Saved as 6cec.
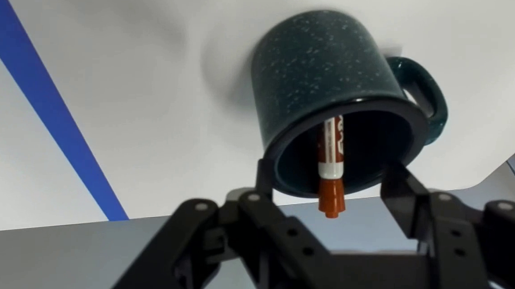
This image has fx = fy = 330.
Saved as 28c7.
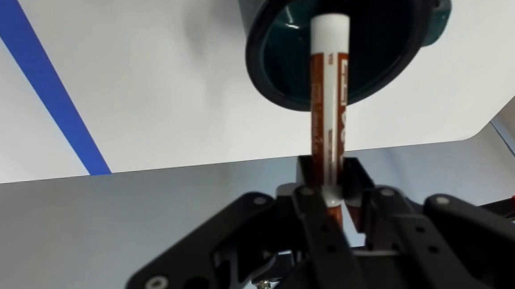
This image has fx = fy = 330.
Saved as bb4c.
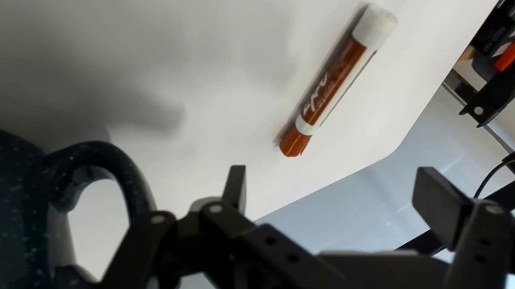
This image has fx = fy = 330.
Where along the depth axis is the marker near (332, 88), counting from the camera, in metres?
0.201
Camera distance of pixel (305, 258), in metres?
0.085
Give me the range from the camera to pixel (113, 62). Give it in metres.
0.132
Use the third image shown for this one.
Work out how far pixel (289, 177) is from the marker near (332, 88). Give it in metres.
0.132
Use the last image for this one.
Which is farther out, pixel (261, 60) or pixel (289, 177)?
pixel (289, 177)
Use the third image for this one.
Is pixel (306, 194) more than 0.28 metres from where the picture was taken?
yes
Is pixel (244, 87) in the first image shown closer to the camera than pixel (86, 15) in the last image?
no
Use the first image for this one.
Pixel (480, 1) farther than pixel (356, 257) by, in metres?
0.135
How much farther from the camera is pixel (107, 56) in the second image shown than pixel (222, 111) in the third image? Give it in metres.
0.078
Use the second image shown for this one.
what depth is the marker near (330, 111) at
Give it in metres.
0.151
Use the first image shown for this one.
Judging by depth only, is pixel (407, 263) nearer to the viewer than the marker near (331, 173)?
yes
